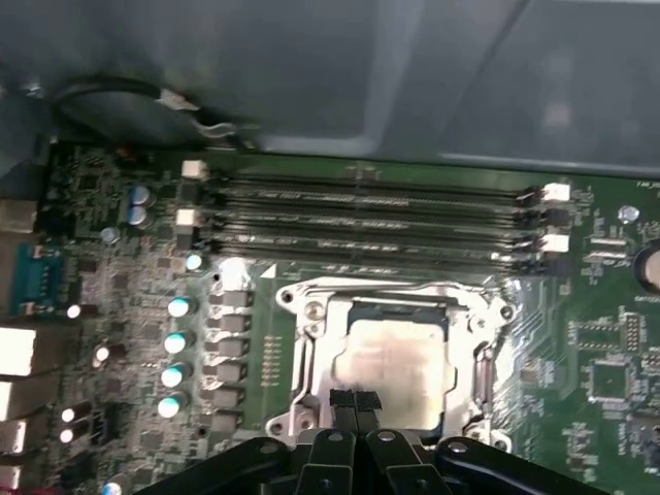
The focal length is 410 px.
Who is nearer to the camera, the surface at (549, 208) or the surface at (475, 443)?
Answer: the surface at (475, 443)
From the cpu at (396, 362), how far is the surface at (407, 153)? Measure in inches.
Answer: approximately 3.5 inches
Along the viewing direction, how far away is the cpu at (396, 362)? Measure in inches.
Answer: approximately 6.6 inches
Relative to the camera, is the surface at (89, 417) nearer than the surface at (261, 475)? (Y/N)
Answer: N
I'd like the distance from the camera to the surface at (505, 331). Measure in inches.
Answer: approximately 7.0 inches
Depth of the surface at (382, 226) from the viewer? Measure in inches.
Answer: approximately 7.1 inches
